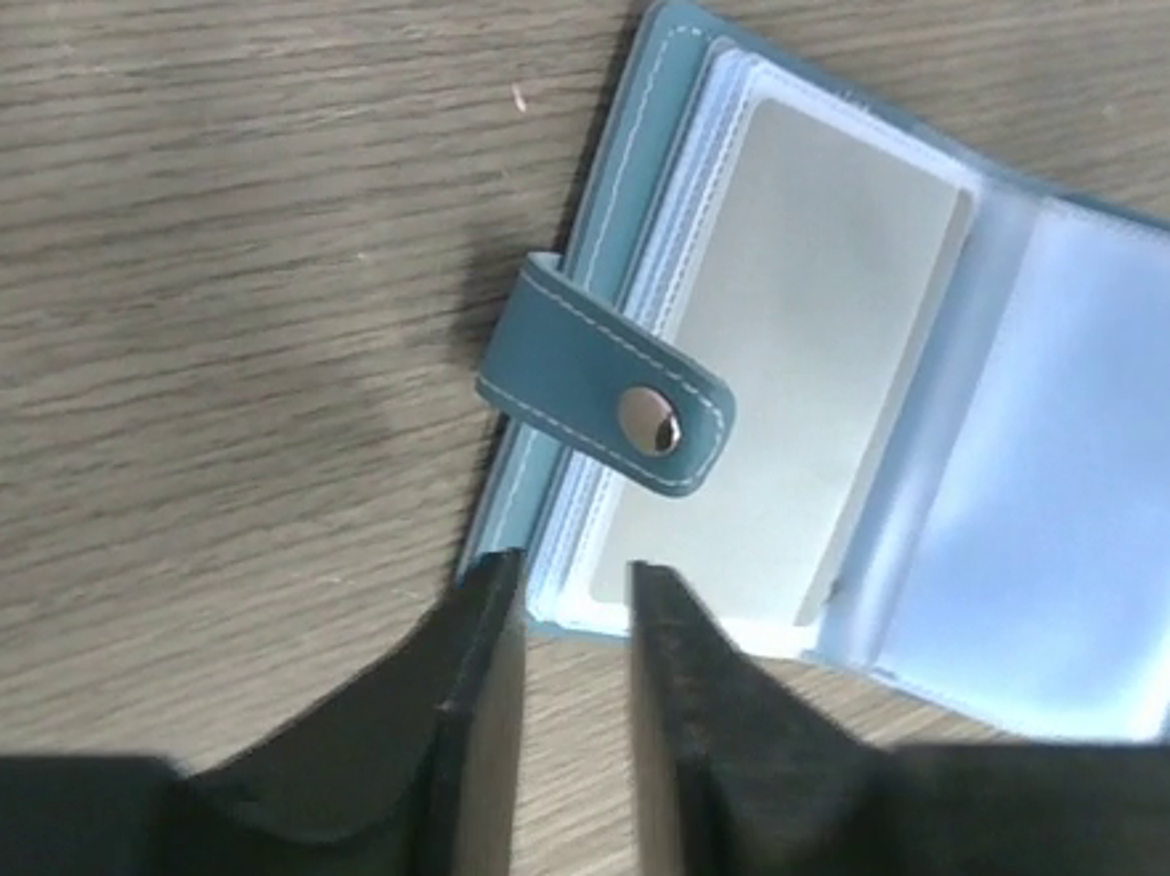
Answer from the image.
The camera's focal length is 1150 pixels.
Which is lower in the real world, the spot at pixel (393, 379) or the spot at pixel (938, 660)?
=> the spot at pixel (393, 379)
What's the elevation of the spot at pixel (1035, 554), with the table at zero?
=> 30 mm
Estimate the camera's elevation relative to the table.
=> 158 mm
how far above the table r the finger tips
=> 40 mm
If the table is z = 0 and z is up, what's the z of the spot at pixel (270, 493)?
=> 0 mm
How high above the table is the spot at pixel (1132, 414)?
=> 35 mm
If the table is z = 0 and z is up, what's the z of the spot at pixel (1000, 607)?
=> 28 mm
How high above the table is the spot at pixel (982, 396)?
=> 17 mm
